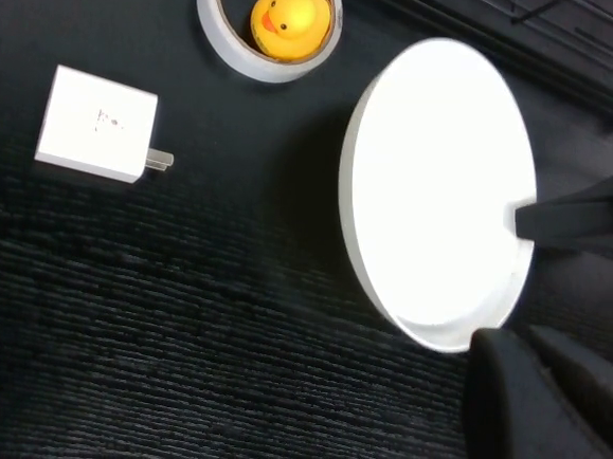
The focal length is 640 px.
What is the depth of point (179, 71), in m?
0.394
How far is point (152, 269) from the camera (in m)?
0.363
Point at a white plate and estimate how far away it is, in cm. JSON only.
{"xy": [437, 172], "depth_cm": 43.8}
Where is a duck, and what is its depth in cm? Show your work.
Location: (291, 15)
Edges: (254, 6), (323, 40)
Size in the image = sqrt((323 - 254)^2 + (40 - 6)^2) = 77 px
True size ≈ 5.0 cm
Distance = focal length * true size / size in the image = 640 * 5.0 / 77 = 41.6 cm
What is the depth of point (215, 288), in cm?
37.7
